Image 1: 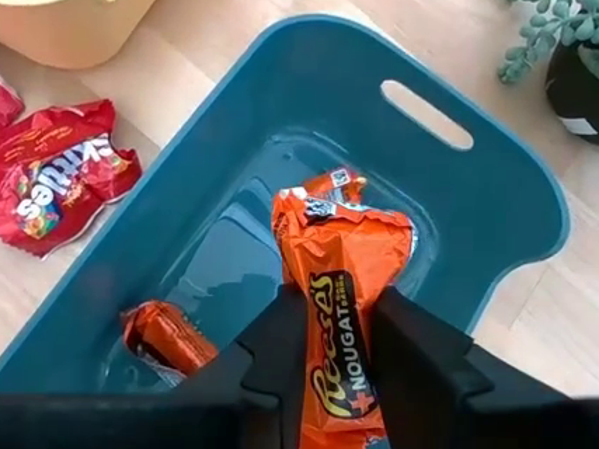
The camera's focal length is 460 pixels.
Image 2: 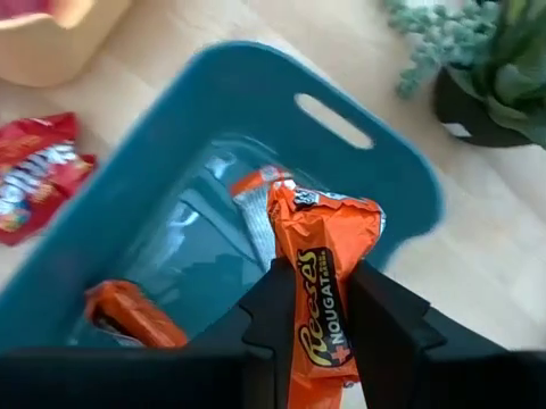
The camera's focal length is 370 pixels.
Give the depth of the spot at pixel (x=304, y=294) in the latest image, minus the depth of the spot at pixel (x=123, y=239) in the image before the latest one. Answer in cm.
-6.4 cm
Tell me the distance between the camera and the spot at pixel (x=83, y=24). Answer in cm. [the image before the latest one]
~18.7 cm
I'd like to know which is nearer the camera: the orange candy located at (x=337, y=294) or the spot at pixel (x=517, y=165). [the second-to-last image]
the orange candy located at (x=337, y=294)
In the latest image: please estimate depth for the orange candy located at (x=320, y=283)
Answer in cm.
~9.6 cm
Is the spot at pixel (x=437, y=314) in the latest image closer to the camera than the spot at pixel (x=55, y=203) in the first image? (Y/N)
Y
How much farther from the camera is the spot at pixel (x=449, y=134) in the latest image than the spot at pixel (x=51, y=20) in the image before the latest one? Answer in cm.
11.9 cm
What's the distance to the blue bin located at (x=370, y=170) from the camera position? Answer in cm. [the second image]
~21.2 cm
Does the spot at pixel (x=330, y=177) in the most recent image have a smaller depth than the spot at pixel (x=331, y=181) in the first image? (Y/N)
N
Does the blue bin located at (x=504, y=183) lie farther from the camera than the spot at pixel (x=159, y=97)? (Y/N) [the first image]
N
